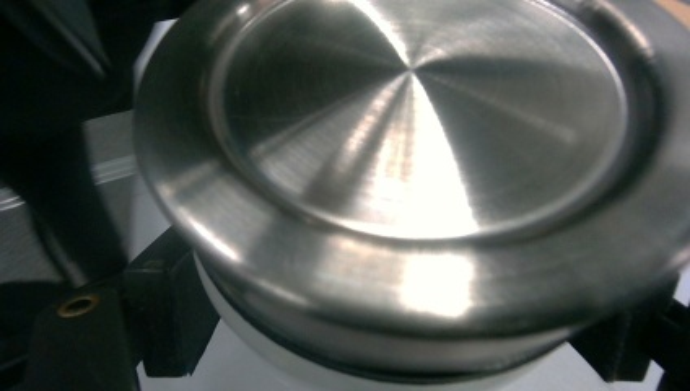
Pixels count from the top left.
What's the range from the camera to pixel (157, 303), in cm? The camera is 7 cm from pixel (157, 303).
Report the depth value at pixel (220, 346). Give it in cm. The camera is 17 cm from pixel (220, 346).
Work out how far pixel (558, 362) is from the camera's viewpoint. Give it in cm. Maybe 16 cm.
is pixel (139, 209) nearer to camera compared to pixel (166, 282) No.
depth of pixel (147, 207)
Give it in cm. It's about 23 cm away.
Distance of pixel (170, 302) from the lens, in cm? It's 7 cm away.
